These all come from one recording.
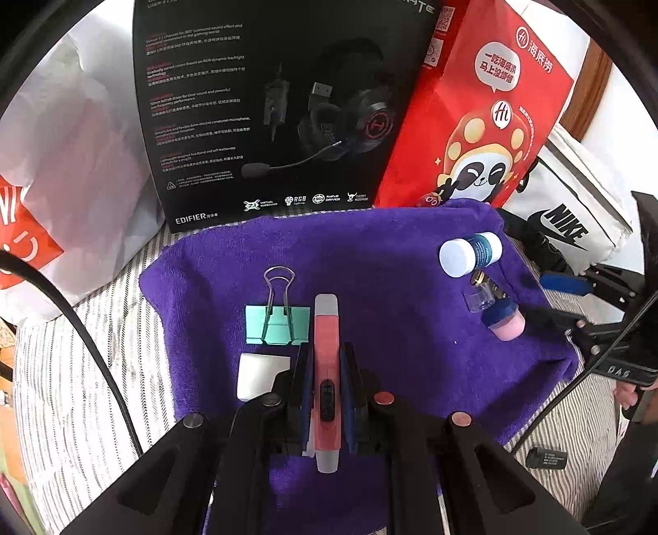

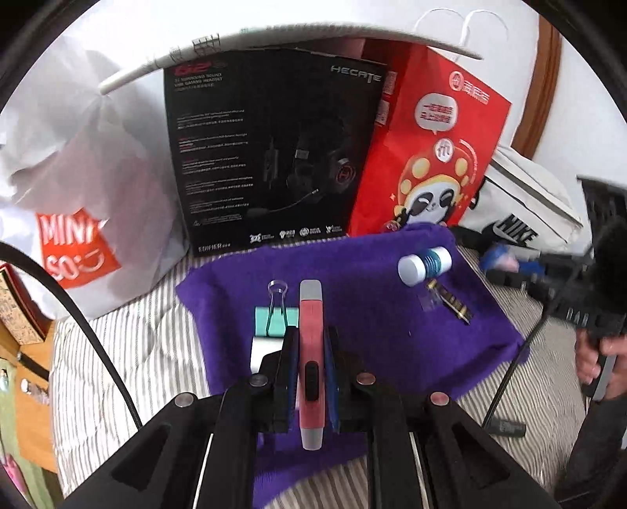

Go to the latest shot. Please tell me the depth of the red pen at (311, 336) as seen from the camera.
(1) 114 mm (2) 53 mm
1
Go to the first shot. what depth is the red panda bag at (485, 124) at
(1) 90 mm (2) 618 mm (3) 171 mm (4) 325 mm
3
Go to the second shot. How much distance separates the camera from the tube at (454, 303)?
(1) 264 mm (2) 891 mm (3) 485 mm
1
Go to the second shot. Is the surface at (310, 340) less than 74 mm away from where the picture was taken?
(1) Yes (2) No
2
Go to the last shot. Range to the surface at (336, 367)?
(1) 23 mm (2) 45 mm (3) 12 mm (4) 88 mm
4
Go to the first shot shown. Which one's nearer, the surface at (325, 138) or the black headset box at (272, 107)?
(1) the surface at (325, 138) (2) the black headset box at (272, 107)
2
